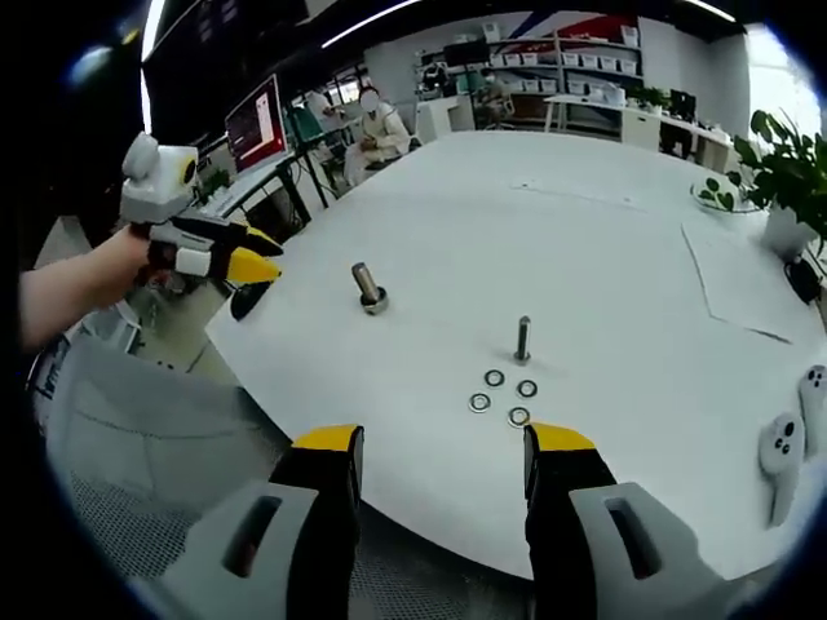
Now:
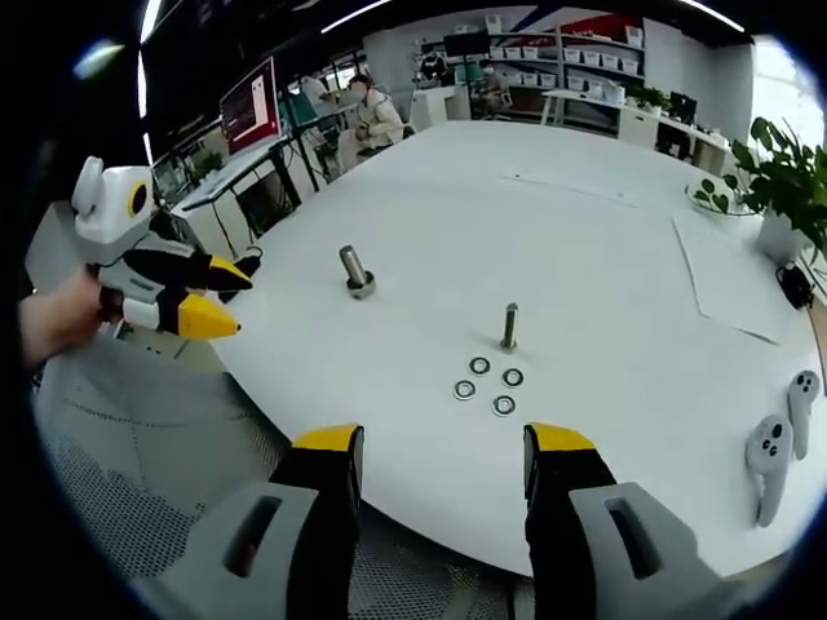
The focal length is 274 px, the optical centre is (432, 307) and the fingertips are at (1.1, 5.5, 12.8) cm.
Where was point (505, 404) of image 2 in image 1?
[520, 415]
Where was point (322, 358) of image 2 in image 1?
[336, 373]
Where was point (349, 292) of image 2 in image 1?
[363, 308]
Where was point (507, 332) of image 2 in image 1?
[520, 345]
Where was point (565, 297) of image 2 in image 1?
[576, 307]
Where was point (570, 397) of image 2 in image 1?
[583, 406]
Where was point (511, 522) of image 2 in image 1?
[515, 527]
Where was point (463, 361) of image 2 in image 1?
[477, 374]
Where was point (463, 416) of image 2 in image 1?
[477, 428]
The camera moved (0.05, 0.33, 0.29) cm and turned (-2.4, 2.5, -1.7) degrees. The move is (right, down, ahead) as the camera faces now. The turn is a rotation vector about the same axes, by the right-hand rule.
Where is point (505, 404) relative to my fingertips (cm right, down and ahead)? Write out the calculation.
In image 1: (520, 415)
Lens distortion: small
With the camera's turn undone = (520, 415) rotated by (2.4, -2.5, 1.7) degrees = (503, 403)
Parallax in x = 503 − 505 = -2 px, too small to triangulate
Estimated depth ≈ 22.2 cm
Right of the camera ≈ 6.4 cm
Down from the camera ≈ 8.4 cm
From the fingertips = (right, down, depth) − fingertips = (6.4, 8.4, 22.2) − (1.1, 5.5, 12.8) = (5.3, 2.9, 9.4) cm
Is that point where the fingertips would close? no
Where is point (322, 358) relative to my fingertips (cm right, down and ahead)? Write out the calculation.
In image 1: (336, 373)
Lens distortion: small
With the camera's turn undone = (336, 373) rotated by (2.4, -2.5, 1.7) degrees = (322, 359)
Parallax in y = 359 − 358 = 1 px, too small to triangulate
Estimated depth ≈ 28.8 cm
Right of the camera ≈ -12.4 cm
Down from the camera ≈ 5.7 cm
From the fingertips = (right, down, depth) − fingertips = (-12.4, 5.7, 28.8) − (1.1, 5.5, 12.8) = (-13.5, 0.2, 16.0) cm
Is that point where the fingertips would close? no
